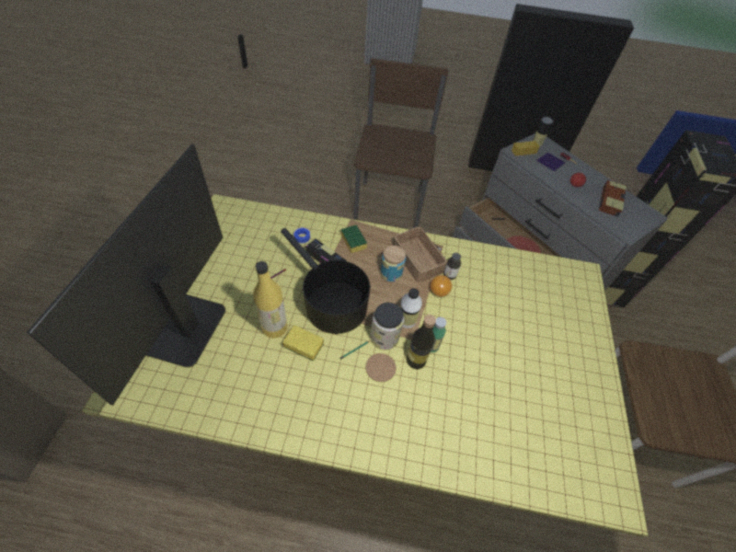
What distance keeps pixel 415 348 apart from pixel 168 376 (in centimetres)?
68.5

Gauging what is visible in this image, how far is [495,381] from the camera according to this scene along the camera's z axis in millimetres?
1240

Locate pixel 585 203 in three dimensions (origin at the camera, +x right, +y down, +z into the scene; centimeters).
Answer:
(97.1, -32.2, 191.8)

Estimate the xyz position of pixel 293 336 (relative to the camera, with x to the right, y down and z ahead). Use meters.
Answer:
(-0.215, 0.175, 1.249)

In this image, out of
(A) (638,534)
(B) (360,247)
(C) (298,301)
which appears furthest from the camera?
(B) (360,247)

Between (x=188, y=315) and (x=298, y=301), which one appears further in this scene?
(x=298, y=301)

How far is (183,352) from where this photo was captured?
48.16 inches

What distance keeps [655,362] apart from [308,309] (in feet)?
4.71

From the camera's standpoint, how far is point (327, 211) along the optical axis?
2.78 m

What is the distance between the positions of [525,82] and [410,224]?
3.570ft

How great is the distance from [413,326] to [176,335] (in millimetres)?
706

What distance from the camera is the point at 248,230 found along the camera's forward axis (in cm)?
153.1

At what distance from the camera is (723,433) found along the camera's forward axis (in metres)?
1.57

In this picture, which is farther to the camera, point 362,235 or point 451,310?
point 362,235

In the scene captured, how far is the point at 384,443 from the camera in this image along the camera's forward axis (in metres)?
1.12

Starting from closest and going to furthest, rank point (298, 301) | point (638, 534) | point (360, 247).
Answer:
point (638, 534) → point (298, 301) → point (360, 247)

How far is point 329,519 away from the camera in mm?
1733

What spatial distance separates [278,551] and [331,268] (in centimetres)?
115.3

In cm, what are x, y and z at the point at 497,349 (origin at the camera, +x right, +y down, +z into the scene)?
(39.2, 22.2, 130.4)

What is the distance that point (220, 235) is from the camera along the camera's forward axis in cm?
133.5

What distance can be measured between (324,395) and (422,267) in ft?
1.82

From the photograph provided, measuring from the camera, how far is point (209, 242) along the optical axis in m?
1.28
